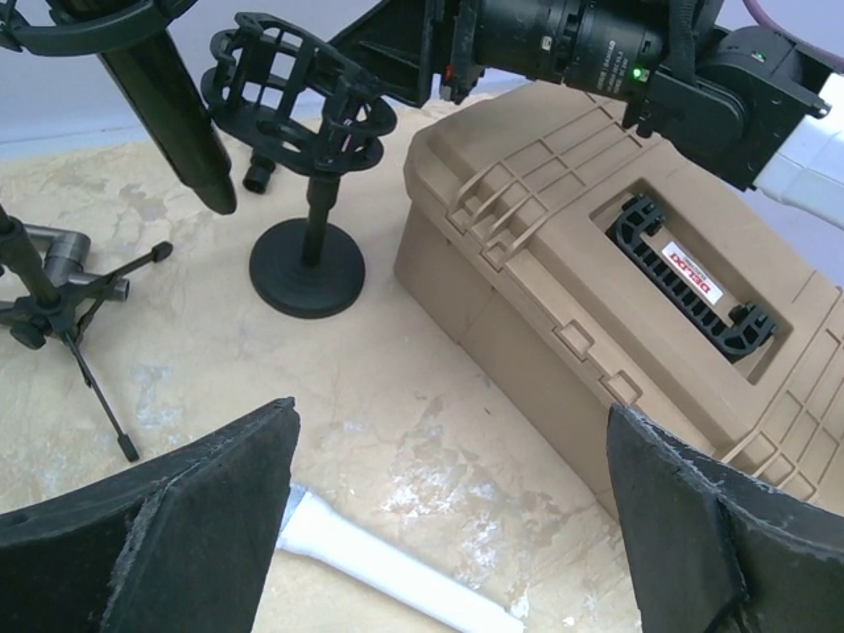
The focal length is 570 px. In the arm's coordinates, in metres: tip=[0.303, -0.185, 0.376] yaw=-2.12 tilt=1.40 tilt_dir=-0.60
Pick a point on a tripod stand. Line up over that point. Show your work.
Tripod stand: at (37, 317)
Where the gripper would land: (326, 583)
Offset right in the image: about -0.236 m
Offset up in the image: about 0.162 m
Image right, in the arm's axes = (cos(yaw), sin(yaw)) = (cos(-2.12), sin(-2.12)) = (-0.522, -0.853)
Image up, in the arm's axes = (-sin(yaw), cos(yaw)) = (0.853, -0.522)
Move = offset right * image right + offset up * image up = -0.236 * (-0.522, -0.853) + 0.162 * (0.853, -0.522) = (0.261, 0.117) m
Target = tip + move = (0.303, -0.185) + (0.261, 0.117) = (0.564, -0.068) m
Length of the move = sqrt(0.261^2 + 0.117^2) = 0.286 m
Already lined up (within 0.02 m)? 0.286 >= 0.02, so no
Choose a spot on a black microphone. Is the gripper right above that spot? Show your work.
Black microphone: at (147, 69)
Where the gripper would land: (326, 583)
Offset right in the image: about -0.132 m
Offset up in the image: about 0.176 m
Image right, in the arm's axes = (cos(yaw), sin(yaw)) = (cos(-2.12), sin(-2.12)) = (-0.522, -0.853)
Image up, in the arm's axes = (-sin(yaw), cos(yaw)) = (0.853, -0.522)
Move = offset right * image right + offset up * image up = -0.132 * (-0.522, -0.853) + 0.176 * (0.853, -0.522) = (0.219, 0.021) m
Target = tip + move = (0.303, -0.185) + (0.219, 0.021) = (0.522, -0.164) m
Length of the move = sqrt(0.219^2 + 0.021^2) = 0.220 m
Lined up (within 0.02 m)? 0.220 >= 0.02, so no
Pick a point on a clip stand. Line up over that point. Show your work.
Clip stand: at (305, 257)
Where the gripper would land: (326, 583)
Offset right in the image: about -0.062 m
Offset up in the image: about 0.276 m
Image right, in the arm's axes = (cos(yaw), sin(yaw)) = (cos(-2.12), sin(-2.12)) = (-0.522, -0.853)
Image up, in the arm's axes = (-sin(yaw), cos(yaw)) = (0.853, -0.522)
Move = offset right * image right + offset up * image up = -0.062 * (-0.522, -0.853) + 0.276 * (0.853, -0.522) = (0.268, -0.091) m
Target = tip + move = (0.303, -0.185) + (0.268, -0.091) = (0.571, -0.276) m
Length of the move = sqrt(0.268^2 + (-0.091)^2) = 0.283 m
Already lined up (within 0.02 m)? 0.283 >= 0.02, so no
